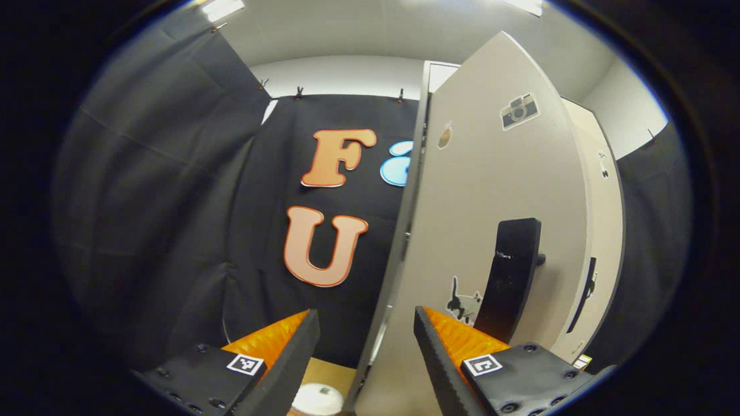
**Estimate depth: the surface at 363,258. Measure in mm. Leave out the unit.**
781

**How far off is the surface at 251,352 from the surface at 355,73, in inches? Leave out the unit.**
63.7

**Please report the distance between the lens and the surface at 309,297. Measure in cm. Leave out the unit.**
78.3

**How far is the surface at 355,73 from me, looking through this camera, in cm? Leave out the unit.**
120.7

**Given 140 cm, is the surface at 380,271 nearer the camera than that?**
Yep

